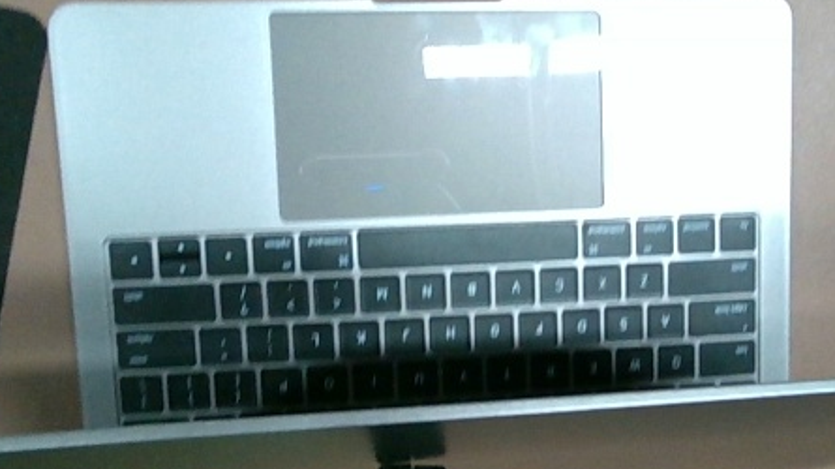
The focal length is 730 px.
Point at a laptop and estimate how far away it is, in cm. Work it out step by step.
Pixel: (346, 207)
Edge pixels: (66, 215), (789, 206)
Span in pixels = √((789 - 66)² + (215 - 206)²) = 723 px
True span ≈ 30.3 cm
Depth = focal length × true span / span in pixels = 730 × 30.3 / 723 = 30.6 cm
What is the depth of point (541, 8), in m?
0.303
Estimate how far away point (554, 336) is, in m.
0.311
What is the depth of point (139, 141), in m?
0.287
